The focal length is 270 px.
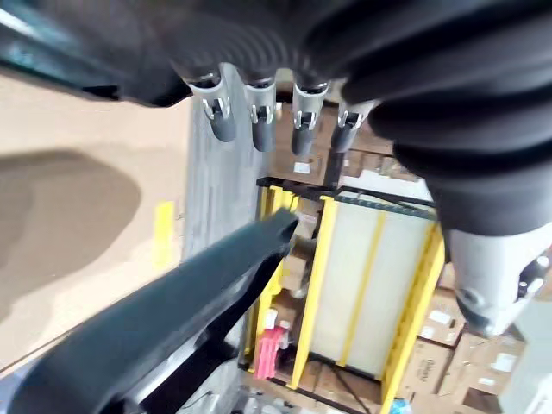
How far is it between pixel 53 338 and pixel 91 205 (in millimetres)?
148

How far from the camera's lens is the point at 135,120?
343 millimetres

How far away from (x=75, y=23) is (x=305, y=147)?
230mm

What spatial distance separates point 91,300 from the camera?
327mm

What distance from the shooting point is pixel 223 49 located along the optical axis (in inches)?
3.15

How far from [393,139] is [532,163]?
0.129ft

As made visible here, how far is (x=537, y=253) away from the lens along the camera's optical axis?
109 mm

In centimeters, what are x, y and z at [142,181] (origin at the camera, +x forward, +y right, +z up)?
(37.5, -19.3, 5.7)

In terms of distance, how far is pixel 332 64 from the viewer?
0.226 ft

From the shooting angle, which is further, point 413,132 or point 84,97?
point 84,97

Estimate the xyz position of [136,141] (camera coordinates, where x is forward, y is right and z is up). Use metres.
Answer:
(0.352, -0.189, 0.106)

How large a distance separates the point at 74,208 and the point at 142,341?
0.236 metres

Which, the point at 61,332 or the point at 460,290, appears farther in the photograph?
the point at 61,332

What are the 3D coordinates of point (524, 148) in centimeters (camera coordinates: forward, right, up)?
(7.7, 6.9, 2.1)

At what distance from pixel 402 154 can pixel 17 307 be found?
34.7 centimetres

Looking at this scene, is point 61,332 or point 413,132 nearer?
point 413,132

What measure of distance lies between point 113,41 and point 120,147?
11.5 cm

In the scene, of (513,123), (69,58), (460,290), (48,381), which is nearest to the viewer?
(513,123)

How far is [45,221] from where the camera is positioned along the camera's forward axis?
26.6cm

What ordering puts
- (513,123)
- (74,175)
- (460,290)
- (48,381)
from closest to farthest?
(513,123)
(48,381)
(460,290)
(74,175)

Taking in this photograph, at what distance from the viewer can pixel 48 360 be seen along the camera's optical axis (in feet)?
0.381

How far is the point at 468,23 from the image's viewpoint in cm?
5.2

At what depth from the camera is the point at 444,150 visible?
86mm
